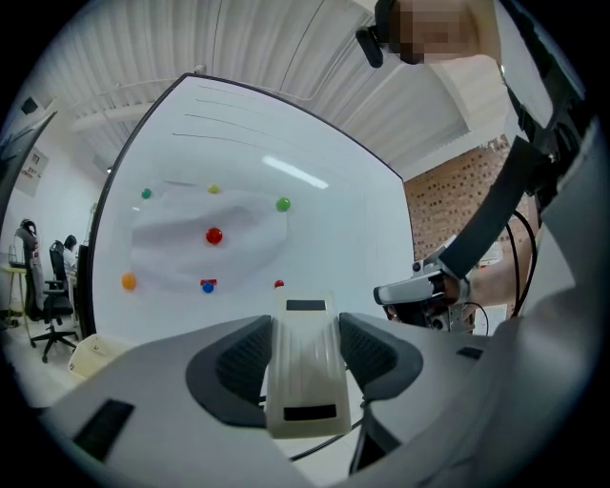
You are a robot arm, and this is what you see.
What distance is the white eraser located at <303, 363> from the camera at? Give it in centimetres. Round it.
8 cm from the camera.
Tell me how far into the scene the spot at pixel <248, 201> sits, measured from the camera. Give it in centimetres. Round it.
Looks like 30 cm.
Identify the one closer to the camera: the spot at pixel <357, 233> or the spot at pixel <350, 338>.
The spot at pixel <350, 338>, it seems.
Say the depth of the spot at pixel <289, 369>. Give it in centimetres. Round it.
The depth is 7 cm.
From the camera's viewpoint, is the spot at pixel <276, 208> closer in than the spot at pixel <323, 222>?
Yep
